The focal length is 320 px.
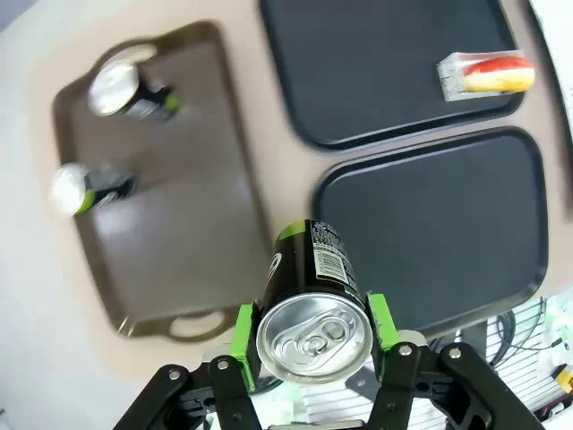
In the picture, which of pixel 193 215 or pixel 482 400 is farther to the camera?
pixel 193 215

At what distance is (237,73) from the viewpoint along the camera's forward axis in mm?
367

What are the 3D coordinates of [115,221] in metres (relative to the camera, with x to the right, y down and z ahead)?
(-0.257, -0.014, 0.420)

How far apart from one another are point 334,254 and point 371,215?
0.837ft

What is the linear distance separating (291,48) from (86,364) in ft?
2.083

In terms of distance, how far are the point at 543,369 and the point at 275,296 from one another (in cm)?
91.6

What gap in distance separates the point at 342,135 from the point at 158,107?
221 mm

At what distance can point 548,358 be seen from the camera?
614 millimetres

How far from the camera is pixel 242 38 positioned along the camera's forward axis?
35.5cm

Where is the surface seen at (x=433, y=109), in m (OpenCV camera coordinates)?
(0.179, -0.154, 0.364)

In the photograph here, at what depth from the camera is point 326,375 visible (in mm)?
131

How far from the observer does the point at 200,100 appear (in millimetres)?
375

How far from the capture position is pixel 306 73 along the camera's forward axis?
0.362 metres

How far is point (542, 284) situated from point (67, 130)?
0.785 meters

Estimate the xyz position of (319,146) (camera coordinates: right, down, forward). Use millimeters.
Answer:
(32, -103, 383)

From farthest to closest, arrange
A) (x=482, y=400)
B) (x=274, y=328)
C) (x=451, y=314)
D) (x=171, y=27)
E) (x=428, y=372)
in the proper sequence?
(x=451, y=314) → (x=171, y=27) → (x=274, y=328) → (x=428, y=372) → (x=482, y=400)

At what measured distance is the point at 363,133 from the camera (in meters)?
0.377

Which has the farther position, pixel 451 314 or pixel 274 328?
pixel 451 314

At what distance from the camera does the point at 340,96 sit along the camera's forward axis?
36.7 cm

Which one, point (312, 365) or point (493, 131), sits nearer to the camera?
point (312, 365)

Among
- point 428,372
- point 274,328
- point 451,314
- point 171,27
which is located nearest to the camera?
point 428,372

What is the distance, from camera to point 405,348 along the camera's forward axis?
0.102 m

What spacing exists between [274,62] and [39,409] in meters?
0.968
